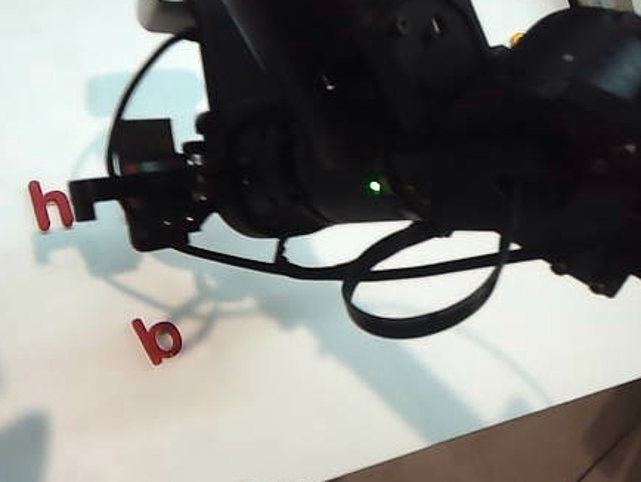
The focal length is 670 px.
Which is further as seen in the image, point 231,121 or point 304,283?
point 304,283

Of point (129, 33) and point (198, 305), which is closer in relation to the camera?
point (198, 305)

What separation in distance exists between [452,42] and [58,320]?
303 mm

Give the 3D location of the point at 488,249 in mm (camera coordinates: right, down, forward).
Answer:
(138, 7, 549)

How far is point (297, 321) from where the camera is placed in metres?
0.468

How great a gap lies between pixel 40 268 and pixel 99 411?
0.310ft

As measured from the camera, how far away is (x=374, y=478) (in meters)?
1.274

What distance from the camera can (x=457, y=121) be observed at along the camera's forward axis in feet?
0.658

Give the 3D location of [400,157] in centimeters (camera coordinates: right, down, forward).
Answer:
(2.6, -2.7, 21.4)

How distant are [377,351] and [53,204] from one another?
0.241 metres

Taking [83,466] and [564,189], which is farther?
[83,466]

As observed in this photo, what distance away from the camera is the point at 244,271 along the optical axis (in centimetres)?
46.3

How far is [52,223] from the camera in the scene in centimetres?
42.2

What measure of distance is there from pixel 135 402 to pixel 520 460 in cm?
118.6

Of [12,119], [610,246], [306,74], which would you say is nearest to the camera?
[610,246]

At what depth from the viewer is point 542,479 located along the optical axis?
1.415 meters

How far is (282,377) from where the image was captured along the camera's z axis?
17.81 inches

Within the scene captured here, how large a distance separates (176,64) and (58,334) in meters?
0.208

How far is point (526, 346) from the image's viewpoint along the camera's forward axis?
53.8cm

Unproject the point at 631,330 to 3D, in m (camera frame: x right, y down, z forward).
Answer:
(0.271, 0.078, 0.586)

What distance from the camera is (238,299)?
456mm

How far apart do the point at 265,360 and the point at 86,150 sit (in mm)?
182

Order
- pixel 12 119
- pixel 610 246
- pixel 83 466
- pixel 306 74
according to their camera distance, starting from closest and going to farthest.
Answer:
pixel 610 246, pixel 306 74, pixel 83 466, pixel 12 119
